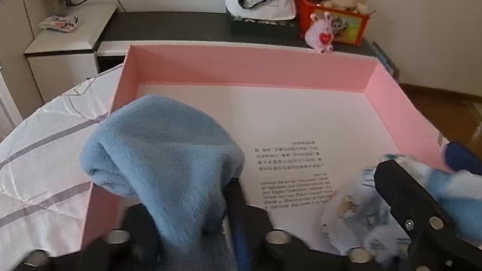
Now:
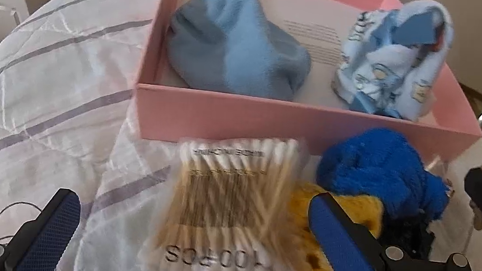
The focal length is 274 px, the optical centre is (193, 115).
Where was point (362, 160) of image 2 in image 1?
out of view
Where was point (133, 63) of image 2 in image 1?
out of view
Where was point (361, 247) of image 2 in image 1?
on the gripper
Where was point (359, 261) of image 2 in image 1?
on the gripper
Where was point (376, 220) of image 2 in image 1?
out of view
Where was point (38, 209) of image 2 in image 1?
out of view
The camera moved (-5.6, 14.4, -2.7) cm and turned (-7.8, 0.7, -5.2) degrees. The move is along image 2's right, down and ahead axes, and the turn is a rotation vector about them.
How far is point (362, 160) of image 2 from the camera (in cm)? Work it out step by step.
Same point in image 1: out of view, so can't triangulate
Estimated depth ≈ 12.3 cm
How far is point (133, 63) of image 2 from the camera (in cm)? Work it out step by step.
Same point in image 1: out of view, so can't triangulate
Estimated depth ≈ 19.3 cm
